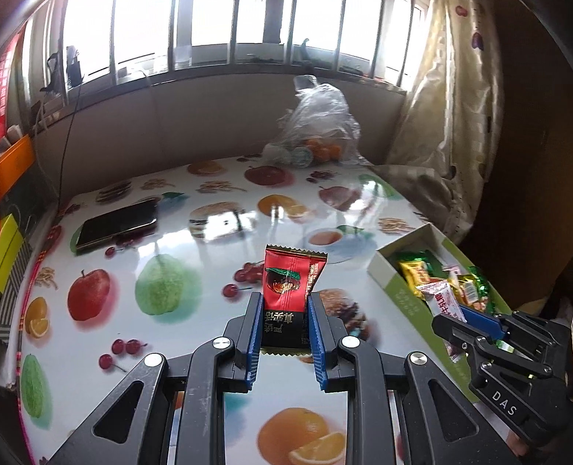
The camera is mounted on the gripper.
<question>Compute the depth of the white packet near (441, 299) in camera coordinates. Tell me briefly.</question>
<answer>Looks like 5.7in.</answer>
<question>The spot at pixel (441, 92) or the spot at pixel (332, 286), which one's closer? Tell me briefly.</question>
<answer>The spot at pixel (332, 286) is closer.</answer>
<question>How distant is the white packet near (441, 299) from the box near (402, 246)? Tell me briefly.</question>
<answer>6.6in or so.</answer>
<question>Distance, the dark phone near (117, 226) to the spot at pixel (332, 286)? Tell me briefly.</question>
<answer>About 13.3in, straight-line.</answer>
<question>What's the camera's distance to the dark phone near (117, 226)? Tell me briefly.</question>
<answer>Its depth is about 11.5in.</answer>
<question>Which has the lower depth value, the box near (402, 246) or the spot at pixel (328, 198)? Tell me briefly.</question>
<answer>It looks like the box near (402, 246) is nearer.</answer>
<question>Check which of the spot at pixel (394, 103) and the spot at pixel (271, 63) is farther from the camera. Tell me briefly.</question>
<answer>The spot at pixel (394, 103), I'd say.</answer>
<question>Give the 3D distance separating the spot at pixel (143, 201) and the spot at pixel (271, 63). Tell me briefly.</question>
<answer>The distance is about 16.8in.</answer>
